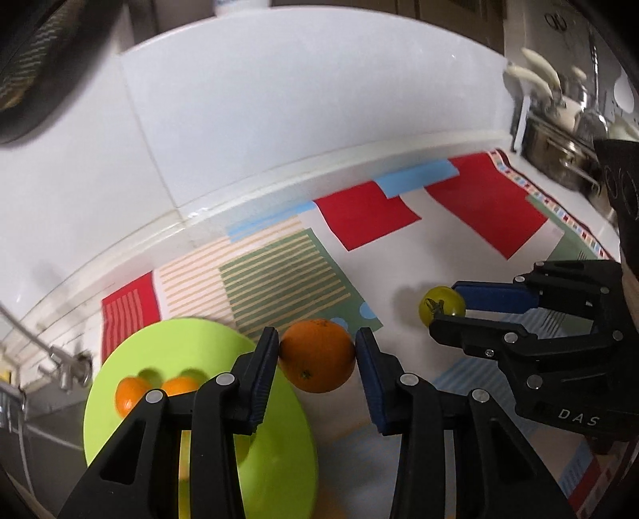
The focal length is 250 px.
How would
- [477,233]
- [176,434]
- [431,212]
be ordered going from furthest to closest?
[431,212]
[477,233]
[176,434]

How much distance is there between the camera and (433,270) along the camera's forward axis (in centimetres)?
21.9

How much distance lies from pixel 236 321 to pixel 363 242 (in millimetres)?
148

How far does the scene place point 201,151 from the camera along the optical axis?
8.08 inches

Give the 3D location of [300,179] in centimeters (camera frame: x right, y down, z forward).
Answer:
(-1.9, -10.7, 27.1)

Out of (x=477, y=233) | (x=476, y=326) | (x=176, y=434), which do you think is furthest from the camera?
(x=477, y=233)

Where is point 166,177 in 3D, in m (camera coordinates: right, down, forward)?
(-0.153, -0.096, 0.204)

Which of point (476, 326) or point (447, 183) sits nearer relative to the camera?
point (476, 326)

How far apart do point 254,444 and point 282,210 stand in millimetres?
236

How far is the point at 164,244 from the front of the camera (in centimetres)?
23.7

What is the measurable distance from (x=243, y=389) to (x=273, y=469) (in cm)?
9.4

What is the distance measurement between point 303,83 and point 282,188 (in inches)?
4.83

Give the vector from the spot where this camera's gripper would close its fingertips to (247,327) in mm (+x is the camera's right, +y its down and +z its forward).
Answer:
(-59, 13, 70)

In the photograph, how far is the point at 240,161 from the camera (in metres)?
0.23

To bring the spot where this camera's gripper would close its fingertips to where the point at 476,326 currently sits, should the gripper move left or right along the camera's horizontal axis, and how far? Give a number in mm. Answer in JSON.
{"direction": "right", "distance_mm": 79}

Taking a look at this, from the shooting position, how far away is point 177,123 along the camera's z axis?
17.3 cm

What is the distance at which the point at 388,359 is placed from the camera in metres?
0.09

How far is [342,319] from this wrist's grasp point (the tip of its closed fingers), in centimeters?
6.9

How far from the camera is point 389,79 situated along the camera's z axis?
229mm

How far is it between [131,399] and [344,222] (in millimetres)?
264

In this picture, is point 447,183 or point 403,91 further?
point 447,183

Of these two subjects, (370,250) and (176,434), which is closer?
(176,434)

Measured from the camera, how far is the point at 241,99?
0.615 feet

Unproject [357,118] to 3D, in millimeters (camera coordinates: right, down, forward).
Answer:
(50, -188, 257)

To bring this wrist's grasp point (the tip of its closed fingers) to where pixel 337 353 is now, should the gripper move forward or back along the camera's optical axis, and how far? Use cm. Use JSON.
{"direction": "back", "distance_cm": 2.1}

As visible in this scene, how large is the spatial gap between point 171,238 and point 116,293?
0.338ft

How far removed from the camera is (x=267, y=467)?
11.8cm
